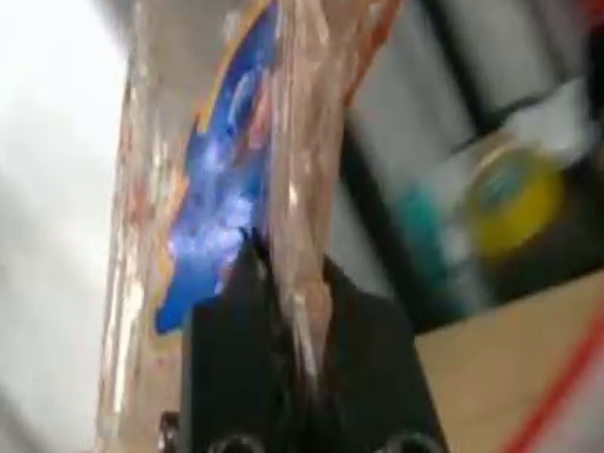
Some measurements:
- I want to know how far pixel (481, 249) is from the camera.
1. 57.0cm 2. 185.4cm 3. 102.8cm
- 3
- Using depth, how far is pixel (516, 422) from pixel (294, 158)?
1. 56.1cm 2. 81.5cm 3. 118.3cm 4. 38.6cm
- 1
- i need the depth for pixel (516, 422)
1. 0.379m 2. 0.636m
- 2
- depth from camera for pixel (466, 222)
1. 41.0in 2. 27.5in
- 1
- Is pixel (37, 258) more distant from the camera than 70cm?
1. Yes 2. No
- 1
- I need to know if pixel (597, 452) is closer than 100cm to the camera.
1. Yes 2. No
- 1
